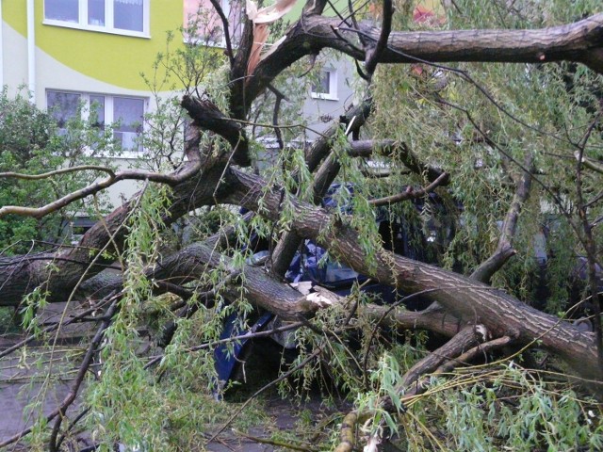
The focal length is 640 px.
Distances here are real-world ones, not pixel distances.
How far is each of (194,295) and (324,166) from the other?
1753mm

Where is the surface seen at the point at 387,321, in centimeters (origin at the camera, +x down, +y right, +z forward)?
(75, 68, 507)

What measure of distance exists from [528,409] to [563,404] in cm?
24

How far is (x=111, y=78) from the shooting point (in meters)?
15.5

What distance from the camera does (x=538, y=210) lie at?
5832 mm

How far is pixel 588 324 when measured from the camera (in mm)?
4828

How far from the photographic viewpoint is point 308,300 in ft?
16.6

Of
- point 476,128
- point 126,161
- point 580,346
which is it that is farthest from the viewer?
point 126,161

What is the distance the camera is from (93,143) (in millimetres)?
12023

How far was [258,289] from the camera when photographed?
5.40 metres

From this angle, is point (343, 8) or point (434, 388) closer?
point (434, 388)

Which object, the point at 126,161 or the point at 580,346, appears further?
the point at 126,161

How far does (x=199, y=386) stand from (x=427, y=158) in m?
2.94

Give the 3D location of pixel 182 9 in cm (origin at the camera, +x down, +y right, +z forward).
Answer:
(-535, -295, 1596)

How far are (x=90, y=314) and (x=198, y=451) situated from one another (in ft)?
4.61

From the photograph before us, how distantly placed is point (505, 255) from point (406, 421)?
2402mm

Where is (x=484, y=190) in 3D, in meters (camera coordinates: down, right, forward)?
(-0.32, 1.66, 5.84)

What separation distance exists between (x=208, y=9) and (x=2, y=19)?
5.46 metres

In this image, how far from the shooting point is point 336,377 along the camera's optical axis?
4570mm

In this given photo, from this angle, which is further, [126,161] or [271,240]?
[126,161]

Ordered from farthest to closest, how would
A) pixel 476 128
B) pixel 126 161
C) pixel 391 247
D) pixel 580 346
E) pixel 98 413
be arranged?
pixel 126 161 → pixel 391 247 → pixel 476 128 → pixel 580 346 → pixel 98 413

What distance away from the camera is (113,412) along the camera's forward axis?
10.9 feet

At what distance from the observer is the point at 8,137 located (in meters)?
12.0
